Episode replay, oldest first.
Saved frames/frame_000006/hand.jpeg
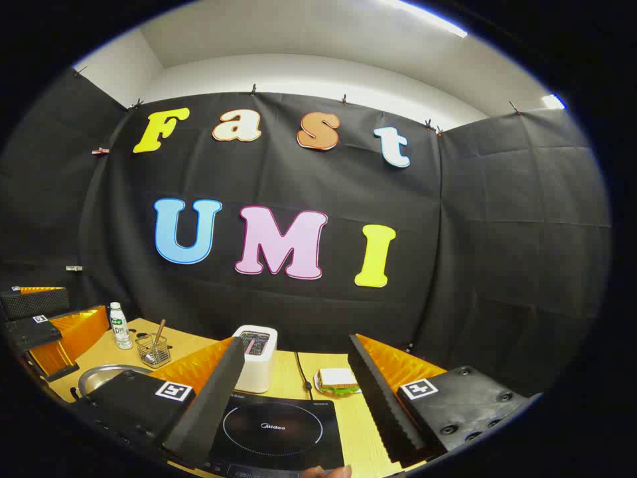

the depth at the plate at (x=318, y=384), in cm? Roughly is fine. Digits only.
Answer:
51
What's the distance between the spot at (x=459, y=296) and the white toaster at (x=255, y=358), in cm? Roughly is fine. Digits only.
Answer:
96
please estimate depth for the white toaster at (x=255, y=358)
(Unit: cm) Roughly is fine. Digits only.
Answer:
45
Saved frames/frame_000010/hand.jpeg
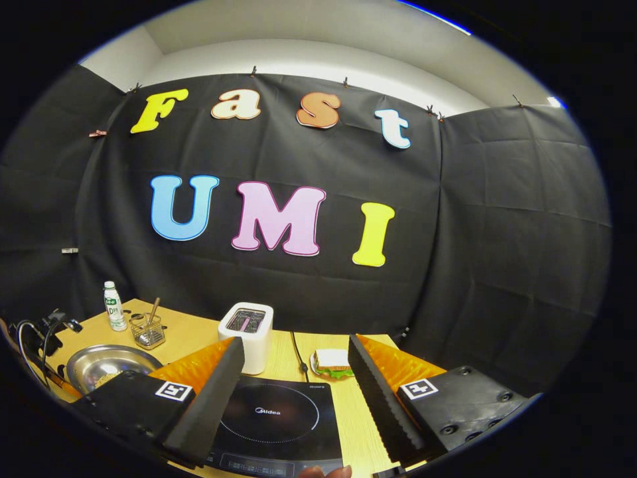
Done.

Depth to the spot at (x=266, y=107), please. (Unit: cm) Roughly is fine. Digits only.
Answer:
90
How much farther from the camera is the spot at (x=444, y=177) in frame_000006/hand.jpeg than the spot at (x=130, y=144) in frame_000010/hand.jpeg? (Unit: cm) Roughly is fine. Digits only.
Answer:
39
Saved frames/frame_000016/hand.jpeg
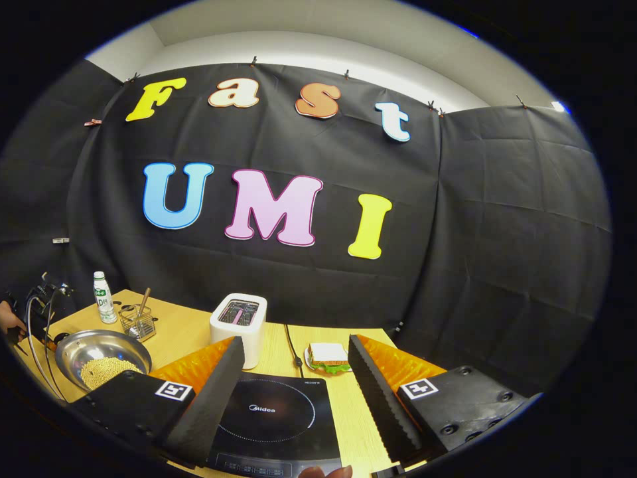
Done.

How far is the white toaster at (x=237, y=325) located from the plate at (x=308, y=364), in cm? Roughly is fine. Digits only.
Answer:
24
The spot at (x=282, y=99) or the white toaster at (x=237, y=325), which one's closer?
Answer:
white toaster at (x=237, y=325)
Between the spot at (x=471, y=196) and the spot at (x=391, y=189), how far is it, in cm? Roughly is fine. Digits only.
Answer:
45
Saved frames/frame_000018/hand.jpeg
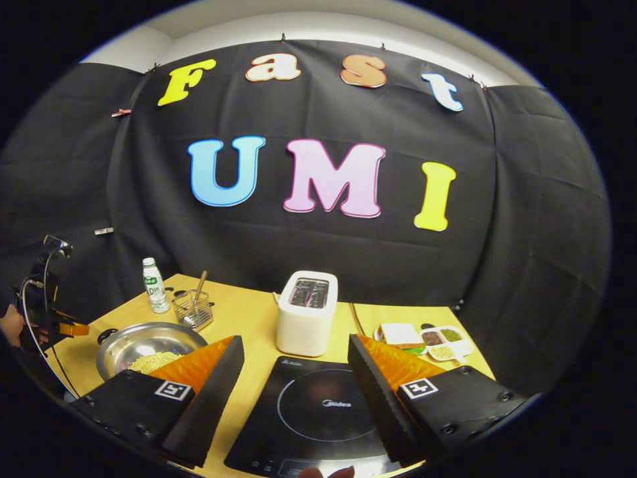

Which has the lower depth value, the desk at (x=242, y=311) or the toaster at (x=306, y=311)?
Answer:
toaster
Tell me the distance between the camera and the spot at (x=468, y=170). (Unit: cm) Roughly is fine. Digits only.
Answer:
77
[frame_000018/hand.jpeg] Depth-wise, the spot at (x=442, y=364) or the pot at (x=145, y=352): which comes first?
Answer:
pot at (x=145, y=352)
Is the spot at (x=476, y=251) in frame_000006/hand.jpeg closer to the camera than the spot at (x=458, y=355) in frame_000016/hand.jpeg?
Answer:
no
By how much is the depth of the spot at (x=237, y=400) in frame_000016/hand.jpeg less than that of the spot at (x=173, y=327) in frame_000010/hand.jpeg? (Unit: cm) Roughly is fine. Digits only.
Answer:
34
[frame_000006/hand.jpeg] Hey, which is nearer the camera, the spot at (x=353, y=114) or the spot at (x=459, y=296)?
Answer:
spot at (x=459, y=296)
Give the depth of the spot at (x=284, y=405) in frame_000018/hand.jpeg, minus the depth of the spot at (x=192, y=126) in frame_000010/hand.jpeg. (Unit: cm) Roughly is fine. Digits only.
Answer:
-55
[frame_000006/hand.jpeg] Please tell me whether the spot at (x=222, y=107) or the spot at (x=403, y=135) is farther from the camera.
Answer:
spot at (x=403, y=135)
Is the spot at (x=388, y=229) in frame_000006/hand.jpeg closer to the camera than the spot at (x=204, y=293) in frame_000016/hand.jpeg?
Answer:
no
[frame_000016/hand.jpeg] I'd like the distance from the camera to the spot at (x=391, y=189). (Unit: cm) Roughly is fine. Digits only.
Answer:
97
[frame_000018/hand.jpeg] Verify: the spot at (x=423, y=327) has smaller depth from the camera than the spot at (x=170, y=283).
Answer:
yes
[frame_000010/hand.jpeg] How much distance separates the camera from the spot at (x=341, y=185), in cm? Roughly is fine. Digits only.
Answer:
95
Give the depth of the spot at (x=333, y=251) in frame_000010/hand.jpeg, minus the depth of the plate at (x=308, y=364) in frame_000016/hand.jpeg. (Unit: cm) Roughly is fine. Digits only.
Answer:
43
